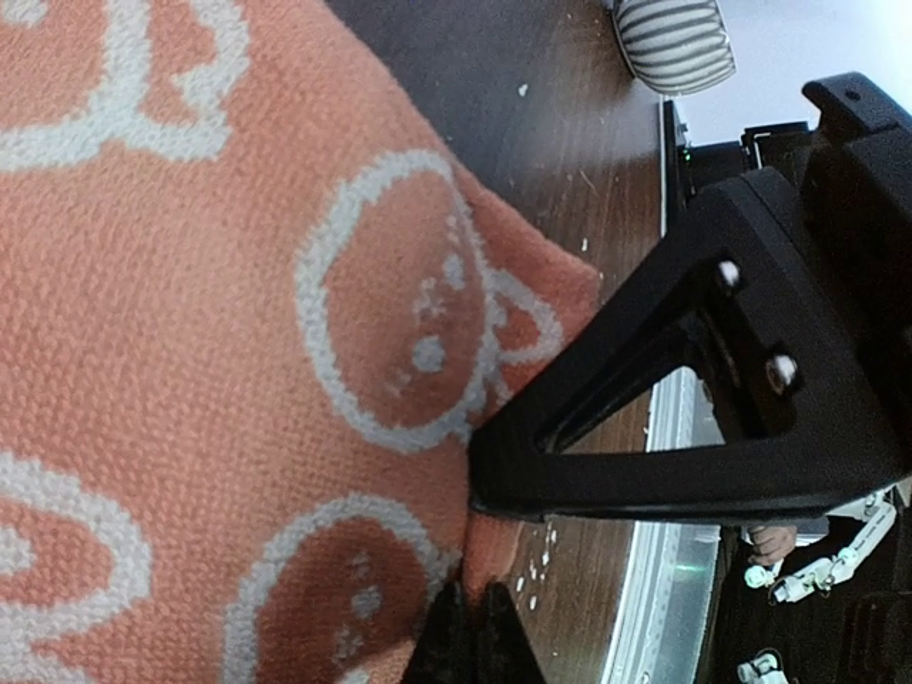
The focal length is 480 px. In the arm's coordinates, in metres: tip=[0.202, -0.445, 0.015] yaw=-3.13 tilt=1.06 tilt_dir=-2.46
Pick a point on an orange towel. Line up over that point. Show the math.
Orange towel: pixel (271, 305)
Spot straight below the gripper: (473, 605)
Offset right in the image ≈ -0.052 m
Offset up in the image ≈ 0.054 m
Image right, in the arm's axes = (cos(yaw), sin(yaw)) = (cos(-3.13), sin(-3.13)) = (-1.000, -0.012)
Image up, in the arm's axes = (-sin(yaw), cos(yaw)) = (0.012, -1.000)
Move = offset right × image right + offset up × image up = -0.052 × (-1.000, -0.012) + 0.054 × (0.012, -1.000) = (0.053, -0.053) m
New position = tip + move = (0.202, -0.445) + (0.053, -0.053) = (0.255, -0.498) m
Length of the move = √(0.053² + (-0.053)²) = 0.075 m
Already lined up (within 0.02 m)? 0.075 ≥ 0.02, so no
